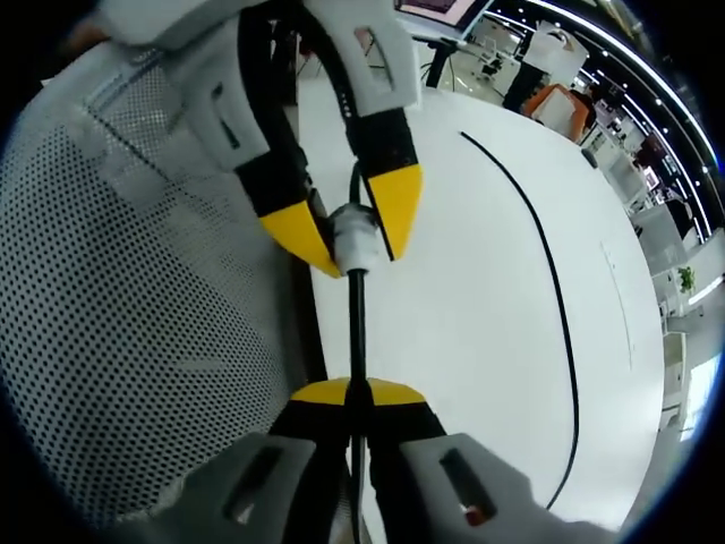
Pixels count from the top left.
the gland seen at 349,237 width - 0.8 inches
